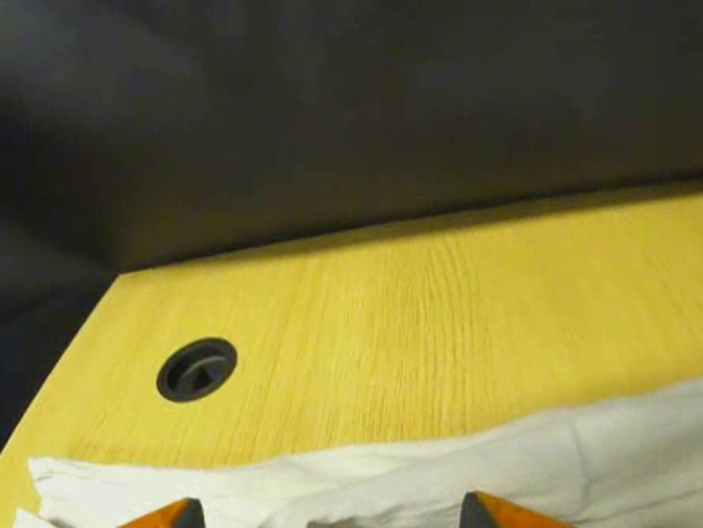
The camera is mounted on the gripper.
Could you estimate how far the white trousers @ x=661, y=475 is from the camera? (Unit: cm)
It's roughly 14.3 cm from the lens.
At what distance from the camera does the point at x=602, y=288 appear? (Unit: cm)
25.2 cm from the camera.
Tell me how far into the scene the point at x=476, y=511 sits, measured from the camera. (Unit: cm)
I'd say 12.7 cm.
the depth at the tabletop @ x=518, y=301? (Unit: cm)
26.3 cm.
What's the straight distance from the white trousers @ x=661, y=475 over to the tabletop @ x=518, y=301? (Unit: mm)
I'd say 137 mm.
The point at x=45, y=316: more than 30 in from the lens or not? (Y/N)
N.
